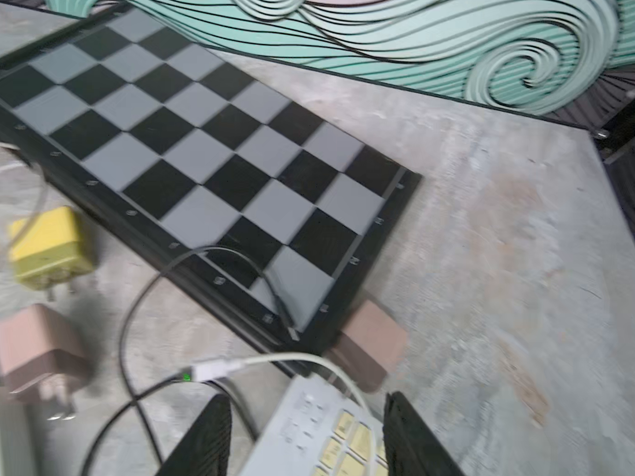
**State the lateral offset of the chessboard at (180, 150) with respect to the gripper tips.**
For the chessboard: 0.098 m left.

**So how far away from us is the chessboard in this picture?**
It's about 0.247 m away.

**Which direction along the image's vertical axis must the gripper shift to point at the chessboard?**
That's a move up.

